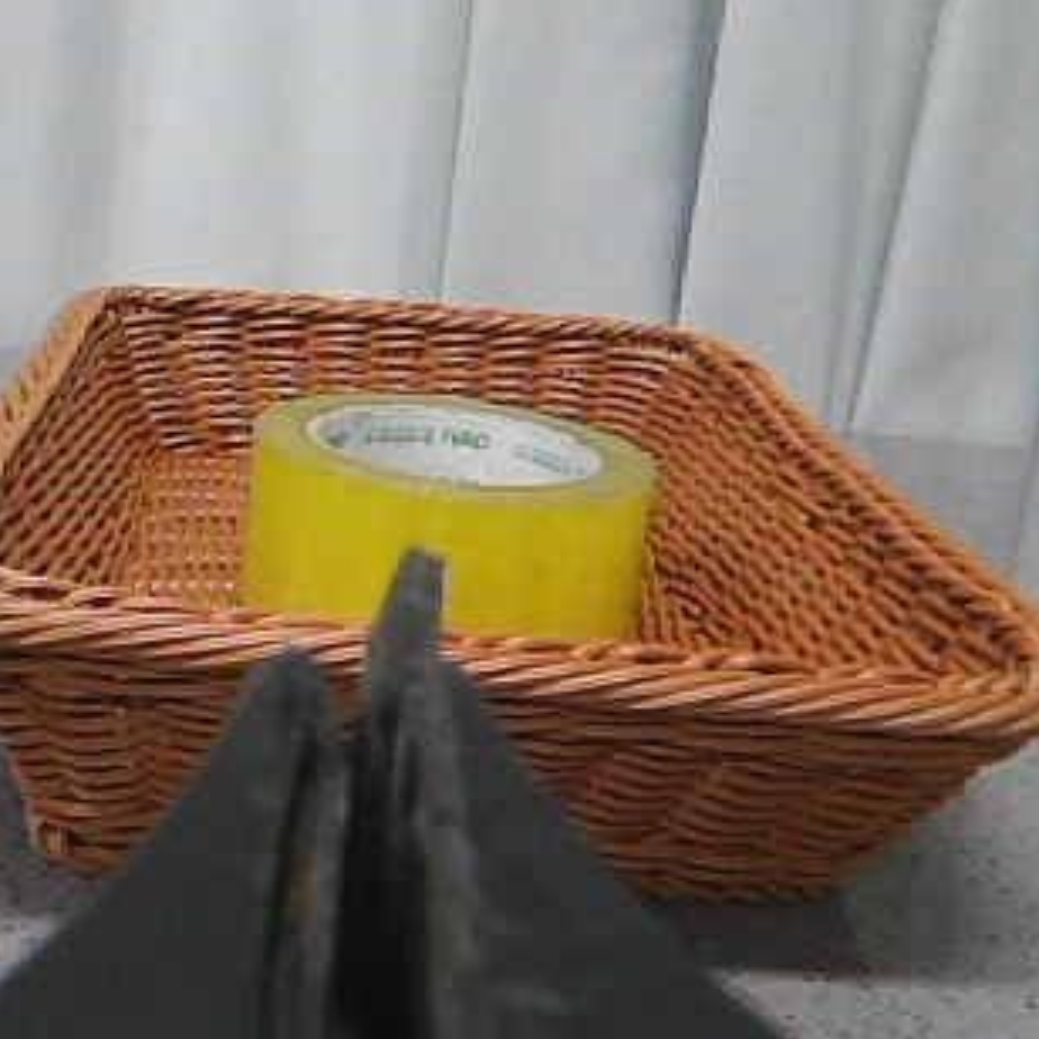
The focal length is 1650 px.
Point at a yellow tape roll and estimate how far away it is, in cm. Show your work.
Pixel: (531, 500)
Endpoints: (251, 494), (644, 529)
Apparent size = sqrt((644 - 251)^2 + (529 - 494)^2) = 395 px
Actual size: about 10.3 cm
Depth = focal length * actual size / apparent size = 1650 * 10.3 / 395 = 43.0 cm
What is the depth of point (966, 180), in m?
0.793
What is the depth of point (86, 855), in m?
0.340
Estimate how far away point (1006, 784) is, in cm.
43.3
